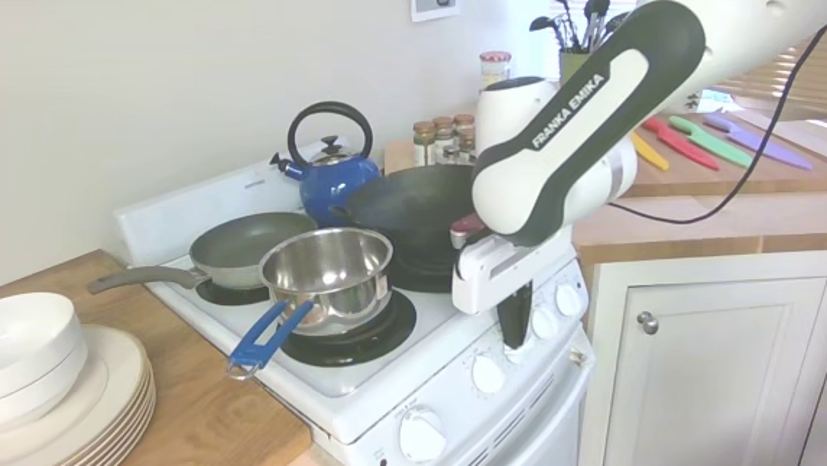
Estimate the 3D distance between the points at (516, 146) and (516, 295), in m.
0.279
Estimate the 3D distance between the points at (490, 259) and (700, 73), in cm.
31.1
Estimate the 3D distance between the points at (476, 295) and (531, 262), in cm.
10.3
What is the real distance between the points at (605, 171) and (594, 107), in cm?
11.8
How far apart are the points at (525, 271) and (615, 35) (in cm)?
35.3
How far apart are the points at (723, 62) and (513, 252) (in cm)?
33.6
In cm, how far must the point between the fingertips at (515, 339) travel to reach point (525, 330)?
2.0
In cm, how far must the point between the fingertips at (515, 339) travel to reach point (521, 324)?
3.2
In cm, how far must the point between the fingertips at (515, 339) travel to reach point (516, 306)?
6.5
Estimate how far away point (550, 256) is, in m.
0.727
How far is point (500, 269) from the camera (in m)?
0.664
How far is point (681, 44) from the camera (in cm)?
38.4
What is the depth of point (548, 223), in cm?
49.8
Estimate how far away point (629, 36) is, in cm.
40.6
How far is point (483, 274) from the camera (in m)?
0.639
